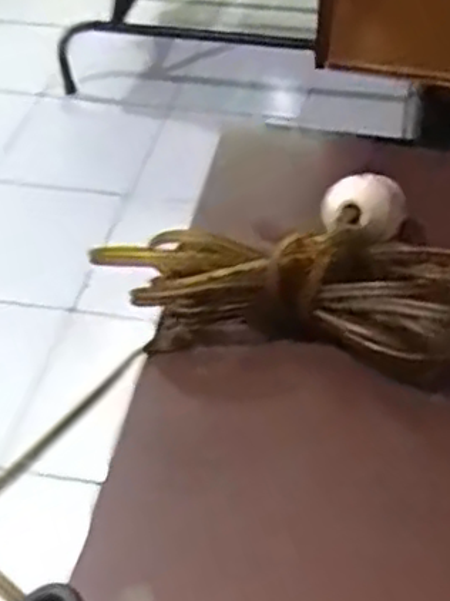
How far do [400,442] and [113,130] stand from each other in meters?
1.768

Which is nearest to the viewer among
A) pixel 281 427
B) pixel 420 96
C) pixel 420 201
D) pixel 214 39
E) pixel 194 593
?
pixel 194 593

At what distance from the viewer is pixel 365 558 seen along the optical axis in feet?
1.045

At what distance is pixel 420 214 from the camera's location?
1.345ft

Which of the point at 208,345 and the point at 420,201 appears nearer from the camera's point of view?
the point at 208,345

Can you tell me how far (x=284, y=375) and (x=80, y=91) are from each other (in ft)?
5.813

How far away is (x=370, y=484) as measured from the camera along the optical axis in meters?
0.335

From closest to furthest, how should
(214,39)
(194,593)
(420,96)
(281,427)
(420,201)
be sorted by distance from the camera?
(194,593) < (281,427) < (420,201) < (420,96) < (214,39)

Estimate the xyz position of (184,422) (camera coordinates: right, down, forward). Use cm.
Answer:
(-1.6, 4.9, 34.4)

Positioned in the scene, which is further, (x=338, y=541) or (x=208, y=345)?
(x=208, y=345)

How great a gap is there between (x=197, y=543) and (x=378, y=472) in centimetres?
7.7

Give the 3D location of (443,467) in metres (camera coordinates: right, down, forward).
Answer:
(0.090, 0.068, 0.336)

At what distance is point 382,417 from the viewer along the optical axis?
1.146 ft

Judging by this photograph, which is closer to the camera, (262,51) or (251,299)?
(251,299)

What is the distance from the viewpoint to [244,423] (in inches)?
13.64

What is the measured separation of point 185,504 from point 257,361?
2.84 inches

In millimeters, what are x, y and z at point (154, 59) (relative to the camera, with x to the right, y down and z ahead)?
(-171, -580, 1938)

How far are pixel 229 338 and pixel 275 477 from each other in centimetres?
6.6

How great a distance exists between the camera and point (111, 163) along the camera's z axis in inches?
80.59

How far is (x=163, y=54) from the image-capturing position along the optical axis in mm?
1937

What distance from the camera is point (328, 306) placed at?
347 mm

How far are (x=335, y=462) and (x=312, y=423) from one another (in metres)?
0.019

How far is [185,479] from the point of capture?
1.083 ft
